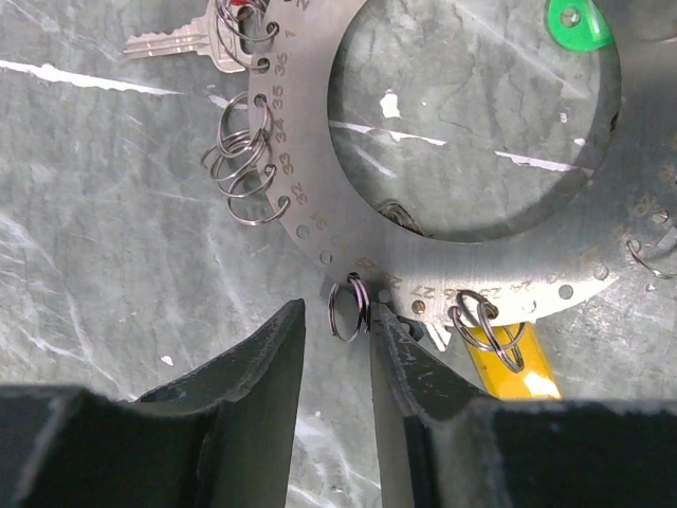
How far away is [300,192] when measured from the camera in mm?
151

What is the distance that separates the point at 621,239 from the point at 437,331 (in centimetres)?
6.3

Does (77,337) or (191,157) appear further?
(77,337)

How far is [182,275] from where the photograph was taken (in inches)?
6.89

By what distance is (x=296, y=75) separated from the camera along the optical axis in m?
0.147

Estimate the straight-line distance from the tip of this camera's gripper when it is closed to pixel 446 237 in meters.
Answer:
0.044

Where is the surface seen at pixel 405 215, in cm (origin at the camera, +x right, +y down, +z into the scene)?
(2.3, -1.3, 15.3)

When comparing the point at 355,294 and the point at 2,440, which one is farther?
the point at 355,294

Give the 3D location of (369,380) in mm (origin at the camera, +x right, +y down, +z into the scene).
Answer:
(12, 46, 166)

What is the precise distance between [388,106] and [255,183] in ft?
0.175

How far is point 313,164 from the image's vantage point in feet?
0.490

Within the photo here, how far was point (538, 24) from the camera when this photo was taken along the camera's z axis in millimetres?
136

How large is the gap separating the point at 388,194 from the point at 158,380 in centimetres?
11.8

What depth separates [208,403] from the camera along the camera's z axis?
72mm

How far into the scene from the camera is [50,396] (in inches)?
1.38

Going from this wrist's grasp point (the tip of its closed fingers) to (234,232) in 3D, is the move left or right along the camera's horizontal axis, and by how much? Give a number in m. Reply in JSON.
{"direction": "left", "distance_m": 0.037}

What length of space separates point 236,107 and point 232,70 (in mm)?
12

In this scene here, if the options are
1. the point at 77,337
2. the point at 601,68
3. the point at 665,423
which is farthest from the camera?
the point at 77,337

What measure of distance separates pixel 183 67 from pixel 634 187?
0.495 ft

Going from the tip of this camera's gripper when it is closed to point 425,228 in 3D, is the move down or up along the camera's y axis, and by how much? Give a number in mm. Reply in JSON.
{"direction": "up", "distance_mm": 27}

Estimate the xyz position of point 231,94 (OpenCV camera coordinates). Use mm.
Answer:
(-37, -55, 159)

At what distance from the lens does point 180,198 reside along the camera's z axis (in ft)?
0.557

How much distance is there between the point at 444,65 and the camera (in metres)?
0.143

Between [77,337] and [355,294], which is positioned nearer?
[355,294]

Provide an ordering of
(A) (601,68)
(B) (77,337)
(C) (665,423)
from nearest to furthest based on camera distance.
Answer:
(C) (665,423) → (A) (601,68) → (B) (77,337)

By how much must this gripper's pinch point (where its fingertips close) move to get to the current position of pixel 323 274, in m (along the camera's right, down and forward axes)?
(-0.005, -0.011, 0.014)

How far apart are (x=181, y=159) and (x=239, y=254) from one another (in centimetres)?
4.0
